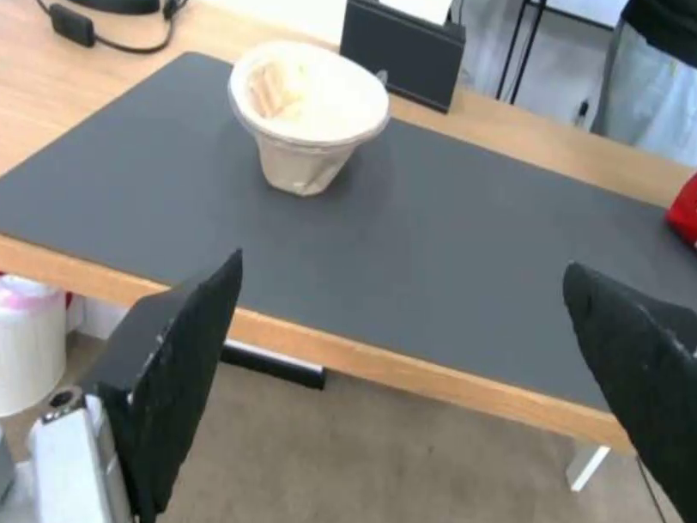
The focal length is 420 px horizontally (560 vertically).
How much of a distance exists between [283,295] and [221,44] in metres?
0.486

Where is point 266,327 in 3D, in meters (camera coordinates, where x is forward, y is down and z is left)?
(0.304, 0.036, 0.059)

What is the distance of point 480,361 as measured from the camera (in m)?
0.317

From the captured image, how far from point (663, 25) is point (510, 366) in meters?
1.229

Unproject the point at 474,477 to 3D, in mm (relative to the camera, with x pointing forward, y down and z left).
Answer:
(1188, 476, -367)

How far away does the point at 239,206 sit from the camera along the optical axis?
0.381 m

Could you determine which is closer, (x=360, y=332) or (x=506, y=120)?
(x=360, y=332)

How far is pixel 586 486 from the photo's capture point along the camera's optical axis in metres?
1.253

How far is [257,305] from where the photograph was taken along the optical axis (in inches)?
12.08

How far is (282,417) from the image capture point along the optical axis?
1.213 m

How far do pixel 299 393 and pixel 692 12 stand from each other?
1.348 meters

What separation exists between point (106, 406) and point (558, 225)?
522mm

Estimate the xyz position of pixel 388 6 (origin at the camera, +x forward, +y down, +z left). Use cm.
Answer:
(68.0, -30.8, -6.4)

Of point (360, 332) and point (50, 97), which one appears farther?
point (50, 97)

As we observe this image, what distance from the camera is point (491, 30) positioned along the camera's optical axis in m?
2.921

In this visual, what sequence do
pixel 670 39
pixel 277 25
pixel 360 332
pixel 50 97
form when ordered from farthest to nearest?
1. pixel 670 39
2. pixel 277 25
3. pixel 50 97
4. pixel 360 332

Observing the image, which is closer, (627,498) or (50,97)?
(50,97)

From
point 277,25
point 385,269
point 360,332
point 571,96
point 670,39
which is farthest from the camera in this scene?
point 571,96

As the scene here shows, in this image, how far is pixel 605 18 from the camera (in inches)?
103.84

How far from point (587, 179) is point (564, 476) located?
91.5cm

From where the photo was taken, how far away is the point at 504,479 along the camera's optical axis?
120.4 cm

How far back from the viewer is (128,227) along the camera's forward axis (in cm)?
33.0

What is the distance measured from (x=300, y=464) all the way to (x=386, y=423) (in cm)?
28.3
